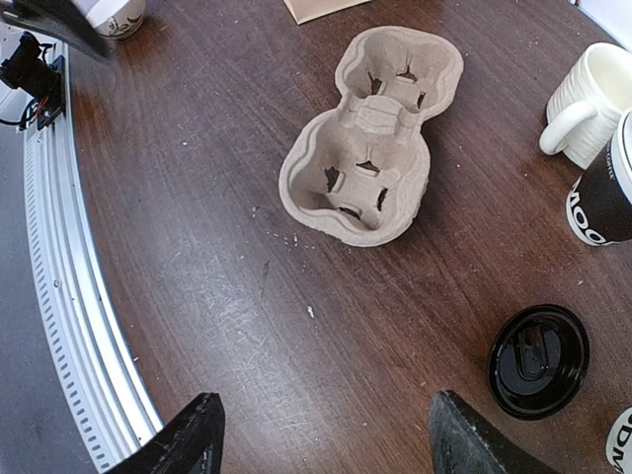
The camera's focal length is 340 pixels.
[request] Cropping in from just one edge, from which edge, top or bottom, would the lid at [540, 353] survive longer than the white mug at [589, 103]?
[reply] top
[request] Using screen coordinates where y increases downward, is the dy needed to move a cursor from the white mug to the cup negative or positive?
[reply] positive
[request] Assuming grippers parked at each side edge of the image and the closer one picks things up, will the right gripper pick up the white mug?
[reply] yes
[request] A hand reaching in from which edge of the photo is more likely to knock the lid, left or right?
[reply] right
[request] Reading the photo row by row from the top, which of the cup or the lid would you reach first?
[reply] the cup
